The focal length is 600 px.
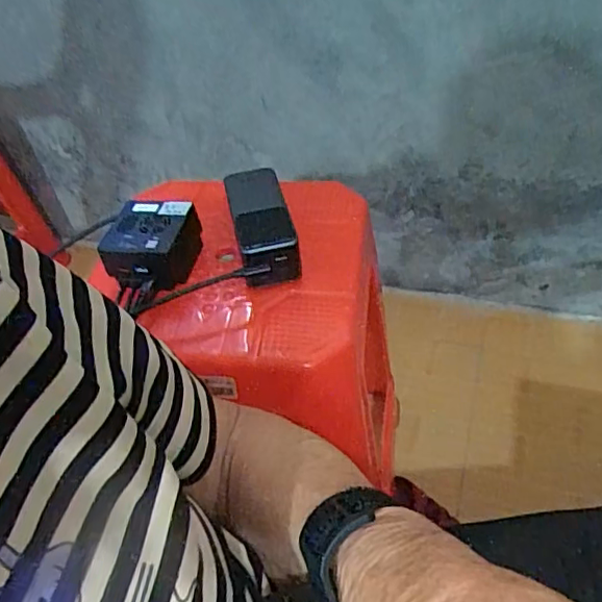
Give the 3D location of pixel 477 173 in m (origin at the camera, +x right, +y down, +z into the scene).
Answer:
(0.304, -0.219, 1.027)

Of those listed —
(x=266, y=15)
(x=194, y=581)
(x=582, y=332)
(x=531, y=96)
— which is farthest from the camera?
(x=582, y=332)

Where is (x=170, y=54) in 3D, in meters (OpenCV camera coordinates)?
(-0.240, -0.452, 1.095)

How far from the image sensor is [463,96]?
96.5cm

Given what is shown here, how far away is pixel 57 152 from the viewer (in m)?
1.292

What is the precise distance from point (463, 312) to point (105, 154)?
0.816 m

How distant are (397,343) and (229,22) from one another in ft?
2.125

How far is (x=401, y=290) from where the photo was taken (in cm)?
123.5

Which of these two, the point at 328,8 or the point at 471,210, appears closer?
the point at 328,8

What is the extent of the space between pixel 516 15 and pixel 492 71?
0.298ft

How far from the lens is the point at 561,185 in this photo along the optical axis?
0.983 m

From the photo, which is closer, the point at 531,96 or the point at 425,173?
the point at 531,96

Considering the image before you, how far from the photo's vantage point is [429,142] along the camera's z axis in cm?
102.6

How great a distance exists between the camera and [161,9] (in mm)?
1052

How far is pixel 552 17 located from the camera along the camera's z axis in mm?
828

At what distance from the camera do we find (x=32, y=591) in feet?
0.656

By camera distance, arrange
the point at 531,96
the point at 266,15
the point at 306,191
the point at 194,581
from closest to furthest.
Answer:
the point at 194,581, the point at 306,191, the point at 531,96, the point at 266,15

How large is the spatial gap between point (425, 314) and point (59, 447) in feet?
3.348

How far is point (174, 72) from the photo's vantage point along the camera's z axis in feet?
3.665

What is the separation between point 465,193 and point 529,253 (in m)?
0.167

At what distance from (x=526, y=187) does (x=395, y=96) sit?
27.1 cm

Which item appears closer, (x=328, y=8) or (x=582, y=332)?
(x=328, y=8)

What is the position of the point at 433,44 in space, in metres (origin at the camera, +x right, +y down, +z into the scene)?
(0.212, -0.410, 0.952)
